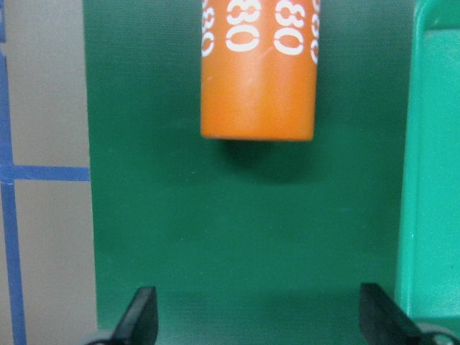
Question: how much distance between gripper fingers and the orange cylinder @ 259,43
1: 0.052 m 2: 0.111 m 3: 0.036 m 4: 0.076 m
Answer: 2

Question: how much distance between gripper fingers and the green tray @ 428,272
1: 0.148 m 2: 0.072 m
Answer: 1

